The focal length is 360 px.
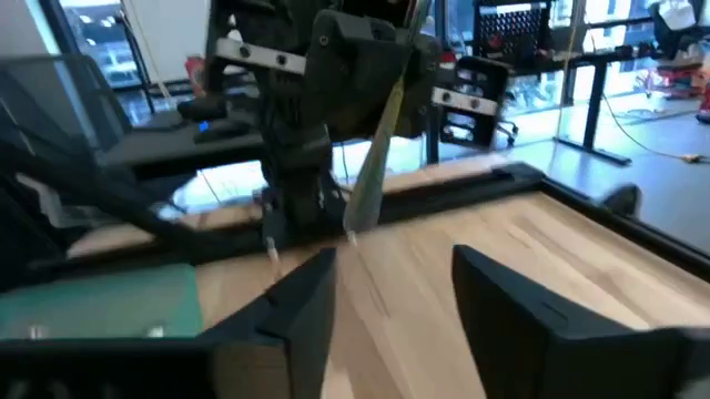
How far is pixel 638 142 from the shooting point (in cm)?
294.8

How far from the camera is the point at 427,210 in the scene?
0.535 meters

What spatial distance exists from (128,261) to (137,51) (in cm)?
248.7

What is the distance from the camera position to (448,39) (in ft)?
10.675

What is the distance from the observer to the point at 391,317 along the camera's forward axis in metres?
0.356

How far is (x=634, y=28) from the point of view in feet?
12.842

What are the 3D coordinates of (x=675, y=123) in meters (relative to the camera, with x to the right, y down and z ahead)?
(2.858, -0.702, 3.255)

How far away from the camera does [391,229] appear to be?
50.9 cm

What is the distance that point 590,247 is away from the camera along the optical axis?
0.422 metres

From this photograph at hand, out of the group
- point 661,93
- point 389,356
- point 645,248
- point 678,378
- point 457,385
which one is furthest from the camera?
point 661,93

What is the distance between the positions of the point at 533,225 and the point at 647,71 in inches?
184.14

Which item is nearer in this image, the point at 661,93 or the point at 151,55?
the point at 151,55

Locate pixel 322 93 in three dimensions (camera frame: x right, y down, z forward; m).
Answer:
(-0.022, -0.059, 0.198)

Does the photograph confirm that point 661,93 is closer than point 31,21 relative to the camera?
No

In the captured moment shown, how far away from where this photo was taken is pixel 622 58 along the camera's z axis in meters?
2.351

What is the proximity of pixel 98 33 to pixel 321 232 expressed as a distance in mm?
2897

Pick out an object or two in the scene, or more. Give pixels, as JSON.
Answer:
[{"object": "spoon", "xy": [372, 155]}]

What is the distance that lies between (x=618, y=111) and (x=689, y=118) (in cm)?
55.5
